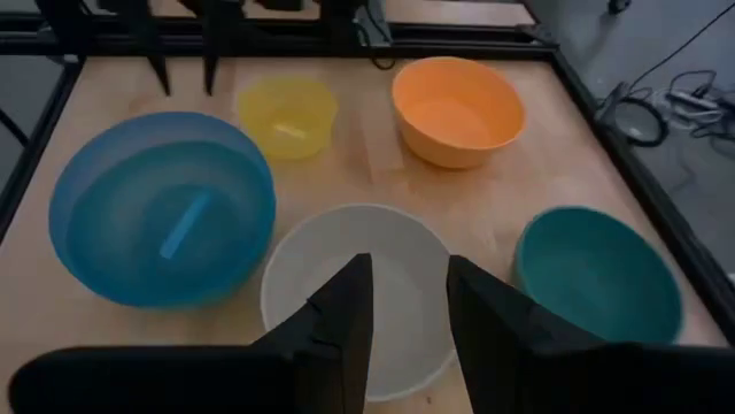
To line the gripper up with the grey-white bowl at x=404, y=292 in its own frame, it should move 2.3 cm to the right and 15.8 cm down.
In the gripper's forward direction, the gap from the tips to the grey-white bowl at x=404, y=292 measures 22.9 cm.
